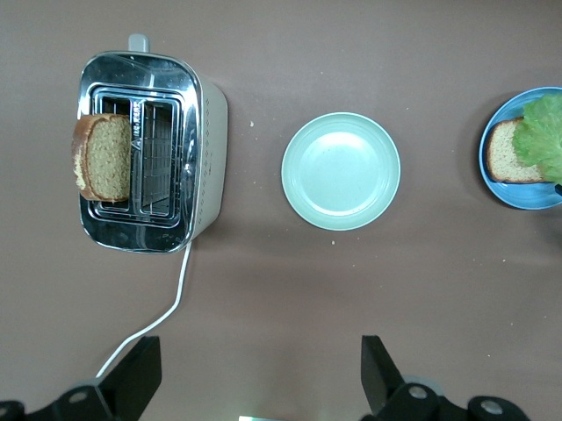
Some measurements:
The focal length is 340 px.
Looking at the image, how far left or right of the fingertips is the toaster at x=206, y=149 in centimeters? A rough figure will do. Tell me briefly.

Just about 9 cm to the left.

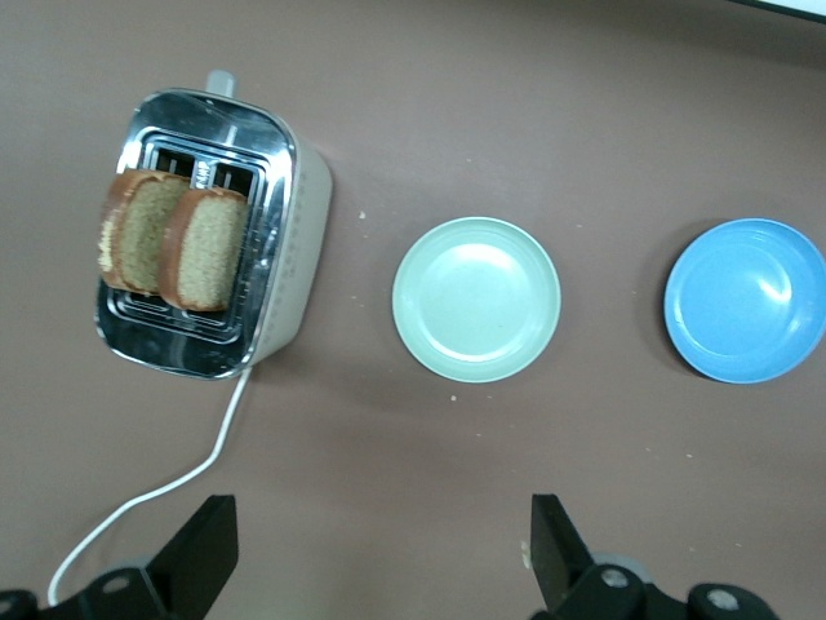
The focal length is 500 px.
Looking at the image, how far left or right of the fingertips is the silver toaster in centimeters? A rough figure will do. Tell me briefly.

Just about 11 cm to the left.

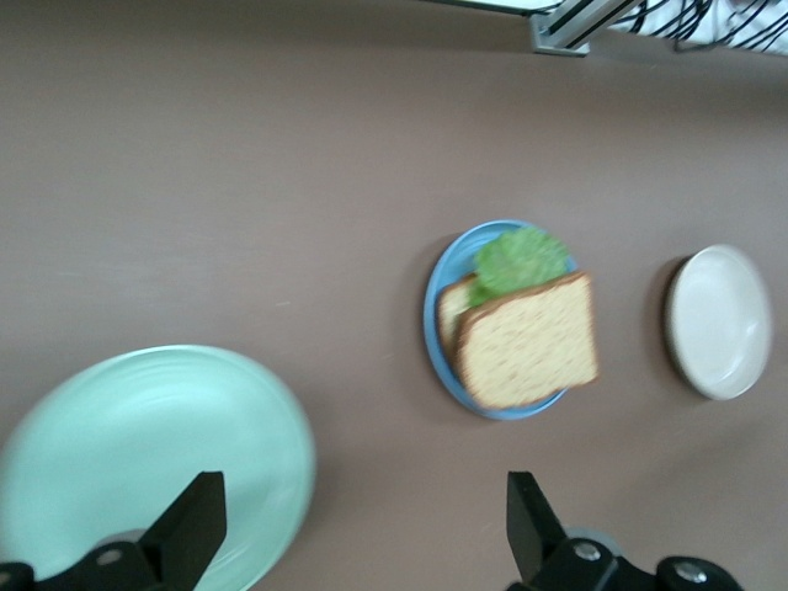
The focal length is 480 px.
Looking at the image, how far left or right of the fingertips is the sandwich at x=530, y=341 in centimeters? A rough figure will do. Tell me briefly.

Just about 14 cm to the right.

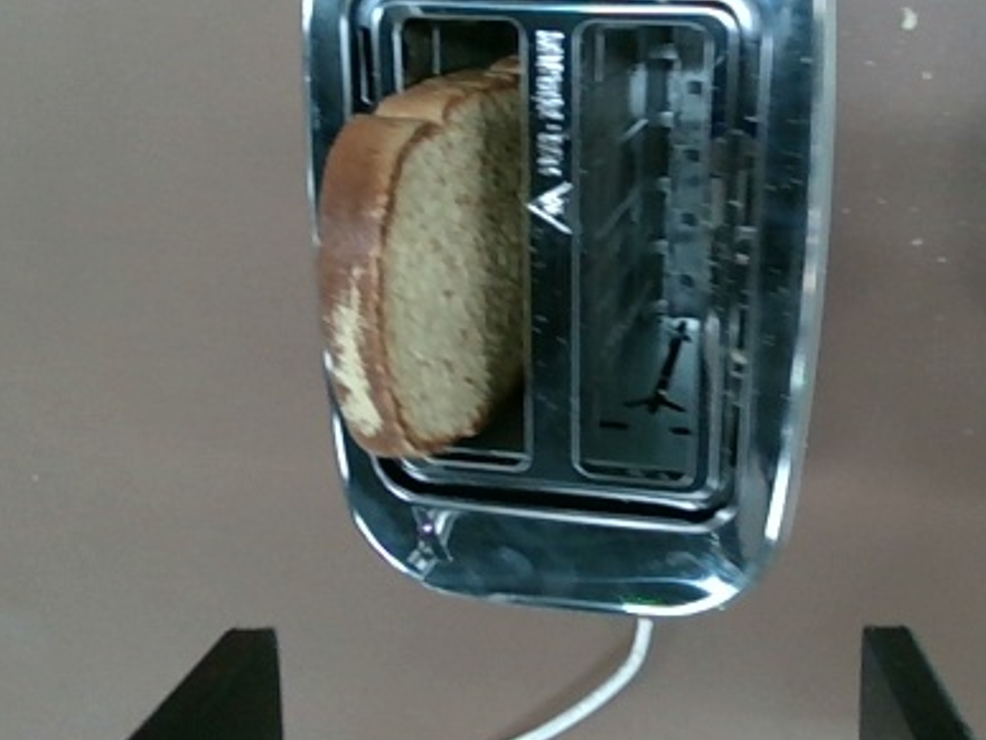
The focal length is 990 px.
Looking at the image, how far left or right of the fingertips is the bread slice in centimeters? A rough figure will do. Tell me briefly.

Just about 5 cm to the left.

